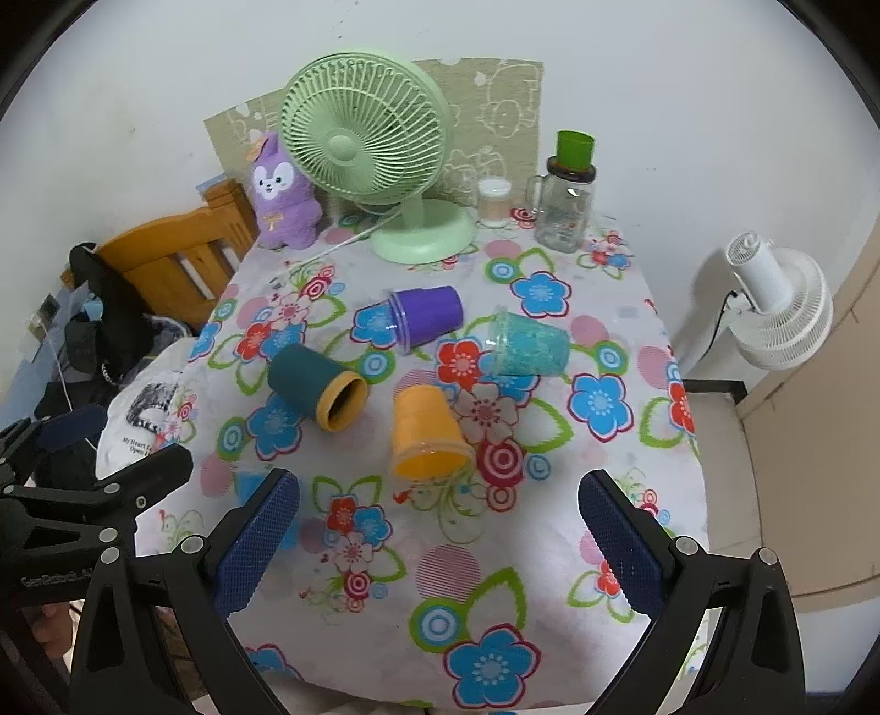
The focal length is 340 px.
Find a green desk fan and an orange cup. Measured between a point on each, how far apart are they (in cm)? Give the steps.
Green desk fan: pixel (364, 120), depth ≈ 26.5 cm
Orange cup: pixel (429, 447), depth ≈ 26.5 cm
Difference in the image plane ≈ 32.3 cm
Depth difference = 26.5 - 26.5 = 0.0 cm
Distance = √(difference in the image plane² + depth difference²) = √(32.3² + 0.0²) = 32.3 cm
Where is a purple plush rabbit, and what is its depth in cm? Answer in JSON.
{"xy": [289, 212], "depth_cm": 49.3}
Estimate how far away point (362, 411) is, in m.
0.371
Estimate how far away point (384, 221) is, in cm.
53.4
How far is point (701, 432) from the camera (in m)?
1.009
